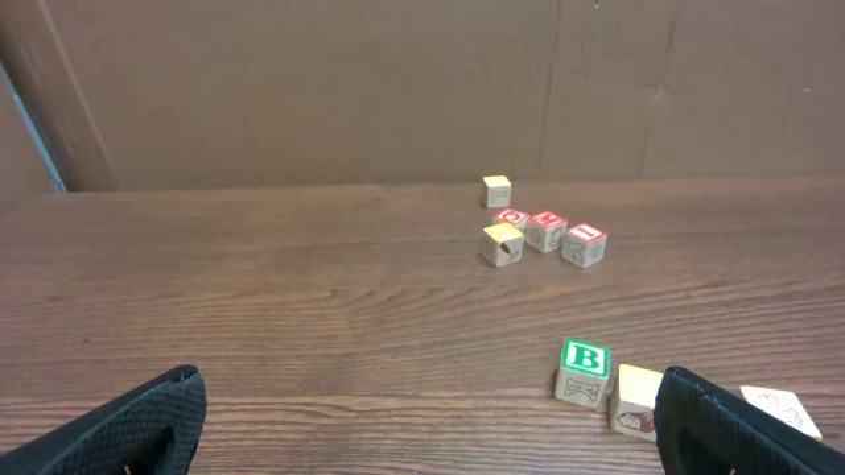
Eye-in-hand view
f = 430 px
**Question:** Operator check: the lone yellow-topped cube near <498, 191> left or right of TCP? Answer in a sentence.
**Answer:** With respect to the fingers, the lone yellow-topped cube near <498, 191> is located on the right.

**Question:** How far must the end effector move forward until its tips are level with the lone yellow-topped cube near <498, 191>? Answer in a sentence.
**Answer:** The fingertips would draw even with the lone yellow-topped cube near <498, 191> after a forward move of 42.3 centimeters.

